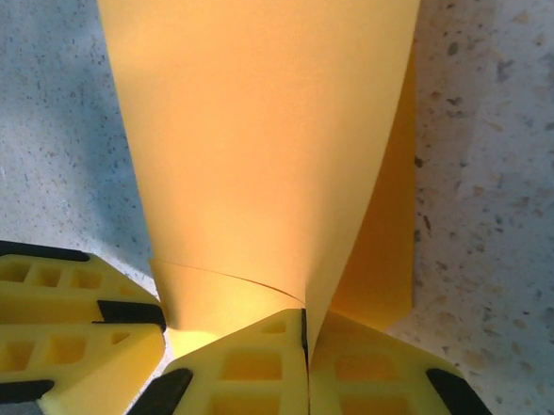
Prompt: Can you see if the orange-yellow paper at pixel (258,73) is left of the fingertips?
Response: Yes

Prompt: How much further along its pointing direction must the tool tip go to reach the level of the orange-yellow paper at pixel (258,73)?
Response: 3.2 centimetres

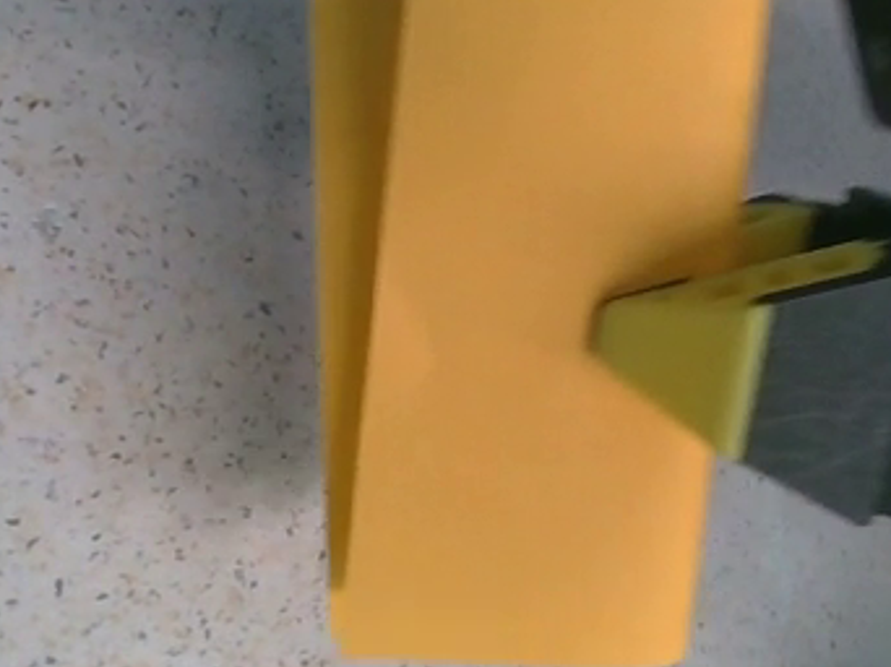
Prompt: Can you see if the thin orange-yellow paper sheet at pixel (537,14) is left of the fingertips?
Response: No

Prompt: How much further along its pointing direction must the tool tip go to reach the level of the thin orange-yellow paper sheet?
Response: 14.6 centimetres

